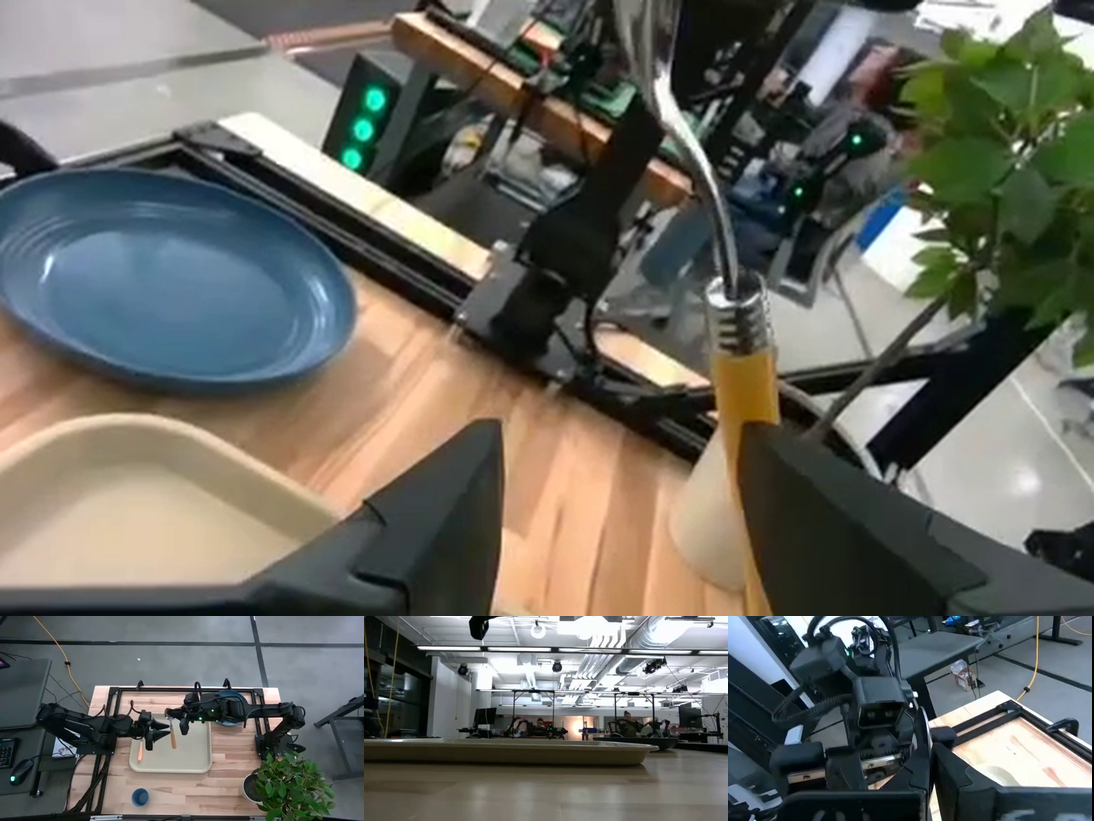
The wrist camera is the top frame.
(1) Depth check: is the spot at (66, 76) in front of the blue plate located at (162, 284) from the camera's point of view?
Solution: No.
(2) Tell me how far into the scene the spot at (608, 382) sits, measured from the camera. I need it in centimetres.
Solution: The depth is 69.3 cm.
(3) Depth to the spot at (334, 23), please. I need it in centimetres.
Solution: It's roughly 439.0 cm from the lens.
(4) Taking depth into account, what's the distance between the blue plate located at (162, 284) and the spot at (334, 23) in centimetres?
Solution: Just about 432.9 cm.
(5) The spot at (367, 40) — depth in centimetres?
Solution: Roughly 442.1 cm from the viewpoint.
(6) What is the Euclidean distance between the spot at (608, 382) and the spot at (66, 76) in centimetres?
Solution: Roughly 266.3 cm in a straight line.
